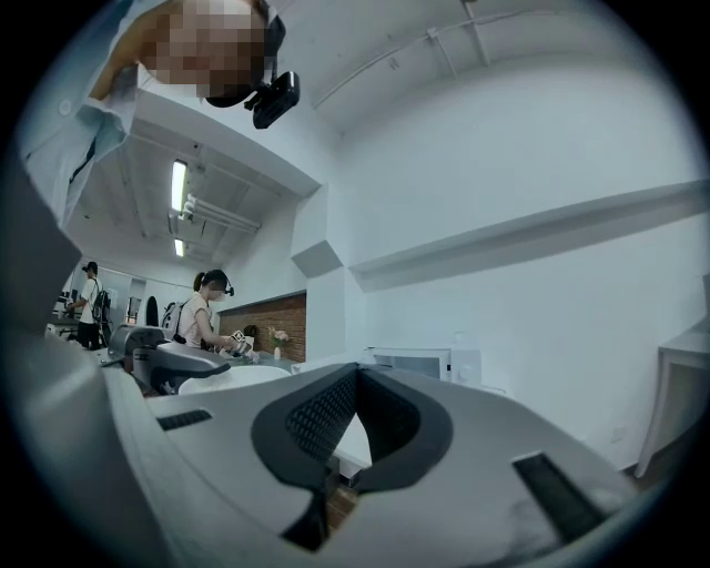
### How do the spot at pixel column 317, row 346 and the spot at pixel column 259, row 305 compare, which is closer to the camera? Reply in plain English.
I'd say the spot at pixel column 317, row 346.

### Find the distance between the spot at pixel column 496, row 263 and the camera. Reply in plain English.
About 65.7 centimeters from the camera.

### Give a pixel on the microwave, and its distance along the optical axis in cm.
column 417, row 362, 56.0 centimeters

